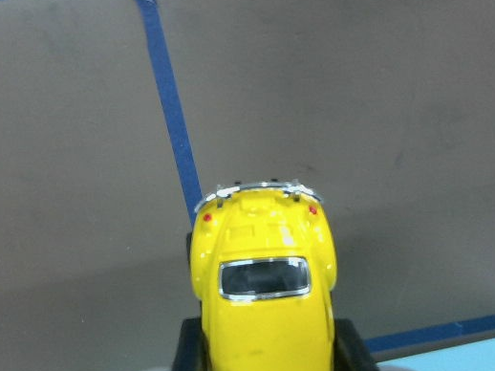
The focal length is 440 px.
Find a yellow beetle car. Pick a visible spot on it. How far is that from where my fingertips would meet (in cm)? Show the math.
Where the fingertips would meet: pixel (266, 344), depth ≈ 16.0 cm
Yellow beetle car: pixel (263, 255), depth ≈ 13.4 cm
Ahead = object depth - fingertip depth = 13.4 - 16.0 = -2.6 cm
Right of the fingertips ≈ -0.3 cm
Down from the fingertips ≈ -3.6 cm
Total distance = √(ahead² + right² + down²) = √((-2.6)² + (-0.3)² + (-3.6)²) = 4.5 cm
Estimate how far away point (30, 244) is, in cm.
25.9
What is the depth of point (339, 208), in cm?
24.8
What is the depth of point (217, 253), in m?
0.14
